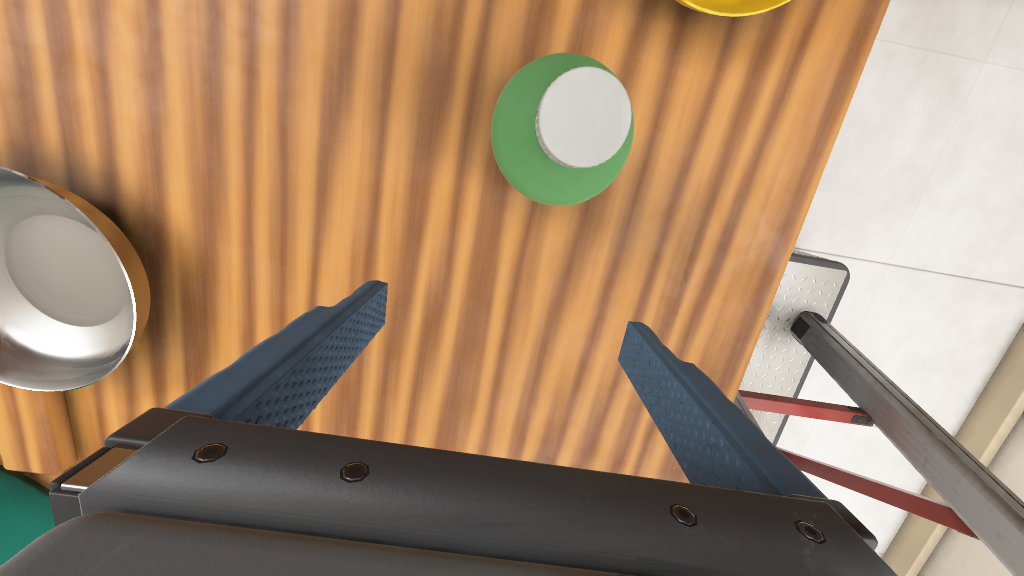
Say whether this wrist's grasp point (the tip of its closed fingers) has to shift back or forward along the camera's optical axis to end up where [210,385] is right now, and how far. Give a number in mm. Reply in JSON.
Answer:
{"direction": "back", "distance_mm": 110}

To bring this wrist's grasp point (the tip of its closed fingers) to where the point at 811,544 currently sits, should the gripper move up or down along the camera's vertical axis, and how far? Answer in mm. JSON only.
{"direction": "down", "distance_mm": 27}

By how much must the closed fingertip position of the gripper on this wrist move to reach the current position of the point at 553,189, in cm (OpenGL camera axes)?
(2.7, 7.6, -1.6)

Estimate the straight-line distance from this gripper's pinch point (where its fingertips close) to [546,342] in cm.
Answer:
23.4

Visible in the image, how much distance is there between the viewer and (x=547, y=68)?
0.205 meters

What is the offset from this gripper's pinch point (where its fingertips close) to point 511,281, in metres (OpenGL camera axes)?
(0.002, 0.026, -0.205)

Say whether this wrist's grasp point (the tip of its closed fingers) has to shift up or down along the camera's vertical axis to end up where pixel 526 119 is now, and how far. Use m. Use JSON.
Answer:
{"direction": "up", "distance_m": 0.108}

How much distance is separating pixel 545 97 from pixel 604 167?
0.227ft

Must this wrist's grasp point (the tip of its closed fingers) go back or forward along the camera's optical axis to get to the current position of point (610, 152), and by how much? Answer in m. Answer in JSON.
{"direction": "back", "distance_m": 0.041}

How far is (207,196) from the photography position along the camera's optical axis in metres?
0.382

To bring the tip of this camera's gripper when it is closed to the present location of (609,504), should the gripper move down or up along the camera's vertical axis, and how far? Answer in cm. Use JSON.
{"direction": "down", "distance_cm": 2.0}

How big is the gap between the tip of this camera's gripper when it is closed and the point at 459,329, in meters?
0.229

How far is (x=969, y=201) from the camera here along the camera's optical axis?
1108 mm

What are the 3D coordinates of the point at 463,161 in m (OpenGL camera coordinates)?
(-0.048, 0.124, -0.376)

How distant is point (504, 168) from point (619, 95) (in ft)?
0.279

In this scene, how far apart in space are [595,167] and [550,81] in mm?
50

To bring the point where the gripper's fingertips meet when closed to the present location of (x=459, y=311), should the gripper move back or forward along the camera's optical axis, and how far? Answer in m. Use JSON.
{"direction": "forward", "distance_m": 0.214}

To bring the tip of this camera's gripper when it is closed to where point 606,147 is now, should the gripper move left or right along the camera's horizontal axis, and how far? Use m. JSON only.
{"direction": "right", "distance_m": 0.044}

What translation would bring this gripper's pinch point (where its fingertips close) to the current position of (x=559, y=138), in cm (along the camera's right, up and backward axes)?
(2.3, 8.3, 4.3)

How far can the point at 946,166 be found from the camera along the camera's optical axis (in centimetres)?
107.8
